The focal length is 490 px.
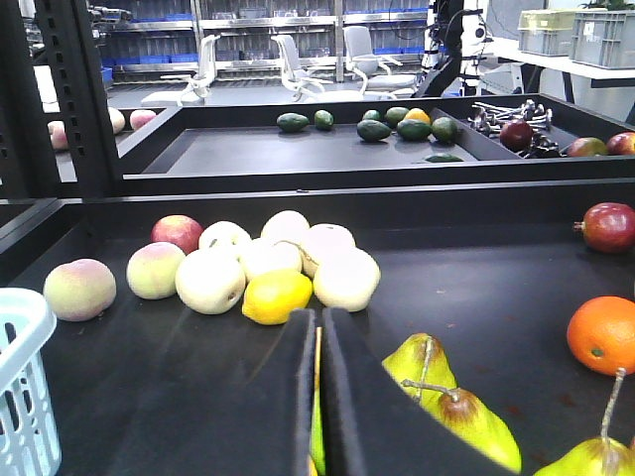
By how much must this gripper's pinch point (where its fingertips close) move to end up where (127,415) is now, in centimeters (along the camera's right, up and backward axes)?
(-18.3, -15.6, -36.1)

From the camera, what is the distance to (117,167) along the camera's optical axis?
908mm

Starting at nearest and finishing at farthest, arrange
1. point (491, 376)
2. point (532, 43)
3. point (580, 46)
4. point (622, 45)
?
point (491, 376), point (622, 45), point (580, 46), point (532, 43)

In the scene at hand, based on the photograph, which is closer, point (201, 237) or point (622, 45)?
point (201, 237)

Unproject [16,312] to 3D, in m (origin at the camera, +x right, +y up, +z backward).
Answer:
(-0.235, -0.070, -0.390)

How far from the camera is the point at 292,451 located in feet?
0.207

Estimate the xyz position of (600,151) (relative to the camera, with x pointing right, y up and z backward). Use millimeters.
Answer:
(601, 153, -1044)

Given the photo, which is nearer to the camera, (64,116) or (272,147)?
(64,116)

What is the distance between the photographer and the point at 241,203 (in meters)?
0.830

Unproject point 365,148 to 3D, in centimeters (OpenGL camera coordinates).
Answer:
(13.5, 20.4, -133.3)

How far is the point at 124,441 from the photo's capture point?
45.1cm

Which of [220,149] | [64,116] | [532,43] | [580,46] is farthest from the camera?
[532,43]

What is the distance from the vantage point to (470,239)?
811 mm

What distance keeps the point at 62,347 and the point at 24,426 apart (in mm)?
242

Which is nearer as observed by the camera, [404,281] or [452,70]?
[404,281]

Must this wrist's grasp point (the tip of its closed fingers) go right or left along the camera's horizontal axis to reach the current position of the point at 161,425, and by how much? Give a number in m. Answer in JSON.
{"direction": "left", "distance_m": 0.146}

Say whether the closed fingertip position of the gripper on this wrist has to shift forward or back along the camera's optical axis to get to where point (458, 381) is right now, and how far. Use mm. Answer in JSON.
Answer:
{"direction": "forward", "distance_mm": 386}

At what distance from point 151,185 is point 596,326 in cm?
75.0

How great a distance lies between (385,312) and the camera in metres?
0.624

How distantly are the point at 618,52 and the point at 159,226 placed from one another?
2156mm

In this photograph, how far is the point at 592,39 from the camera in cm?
221.6

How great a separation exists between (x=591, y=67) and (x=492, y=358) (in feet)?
7.157

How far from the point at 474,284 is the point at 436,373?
28.8cm

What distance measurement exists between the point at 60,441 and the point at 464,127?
1168 millimetres

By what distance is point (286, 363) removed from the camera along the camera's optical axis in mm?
89

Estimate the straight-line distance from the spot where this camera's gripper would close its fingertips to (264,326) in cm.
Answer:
50.0

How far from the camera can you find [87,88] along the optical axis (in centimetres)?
81.0
